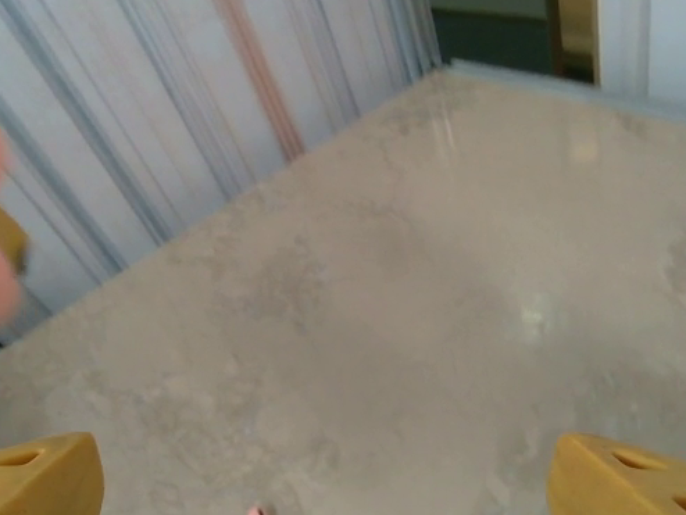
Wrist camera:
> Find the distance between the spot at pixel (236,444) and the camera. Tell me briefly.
Maybe 42 cm.
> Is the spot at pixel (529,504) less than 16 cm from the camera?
no
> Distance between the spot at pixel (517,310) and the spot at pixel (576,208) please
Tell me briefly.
13 cm or so.
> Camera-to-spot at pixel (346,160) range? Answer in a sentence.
The camera is 69 cm from the spot at pixel (346,160).
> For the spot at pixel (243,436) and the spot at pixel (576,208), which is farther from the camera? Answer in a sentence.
That would be the spot at pixel (576,208).
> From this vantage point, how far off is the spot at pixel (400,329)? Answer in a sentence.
The spot at pixel (400,329) sits about 45 cm away.
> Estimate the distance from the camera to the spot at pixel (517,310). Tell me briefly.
Somewhere near 43 cm.
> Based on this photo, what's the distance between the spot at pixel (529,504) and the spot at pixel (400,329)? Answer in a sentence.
That's roughly 17 cm.
